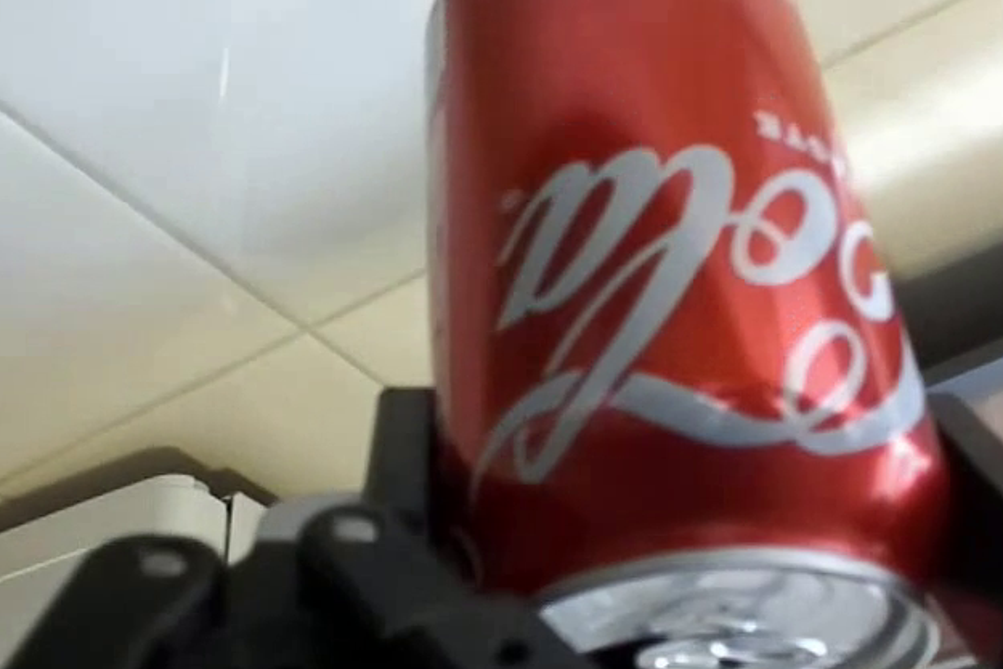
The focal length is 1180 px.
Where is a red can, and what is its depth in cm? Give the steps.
Location: (644, 143)
Endpoints: (431, 354), (881, 264)
Apparent span = √((881 - 431)² + (354 - 264)²) = 459 px
True span ≈ 5.7 cm
Depth = focal length × true span / apparent span = 1180 × 5.7 / 459 = 14.7 cm
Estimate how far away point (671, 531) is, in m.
0.122
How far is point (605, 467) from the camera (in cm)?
12.7
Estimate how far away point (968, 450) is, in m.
0.142
